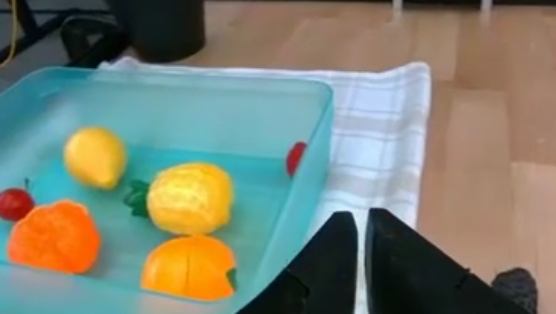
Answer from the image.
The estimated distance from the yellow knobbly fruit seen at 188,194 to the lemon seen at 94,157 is 10 cm.
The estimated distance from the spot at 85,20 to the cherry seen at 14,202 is 31 cm.
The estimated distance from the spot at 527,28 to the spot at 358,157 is 30 cm.
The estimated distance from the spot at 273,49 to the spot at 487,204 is 31 cm.
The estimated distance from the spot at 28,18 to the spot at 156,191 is 295 cm.
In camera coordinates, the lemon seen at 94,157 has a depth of 36 cm.
